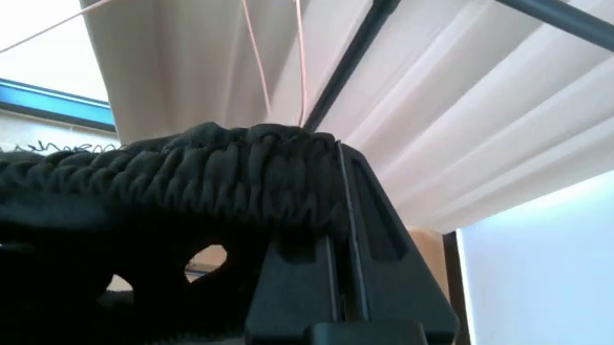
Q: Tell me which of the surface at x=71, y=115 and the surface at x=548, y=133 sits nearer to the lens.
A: The surface at x=548, y=133 is in front.
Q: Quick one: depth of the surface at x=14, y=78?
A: Its depth is about 1.171 m.
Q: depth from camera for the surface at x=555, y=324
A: About 1.094 m.
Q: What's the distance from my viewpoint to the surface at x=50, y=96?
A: The camera is 1.229 m from the surface at x=50, y=96.
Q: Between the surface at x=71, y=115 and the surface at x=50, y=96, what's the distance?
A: I get 0.106 m.
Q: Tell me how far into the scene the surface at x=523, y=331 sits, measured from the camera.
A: 1.192 m from the camera.
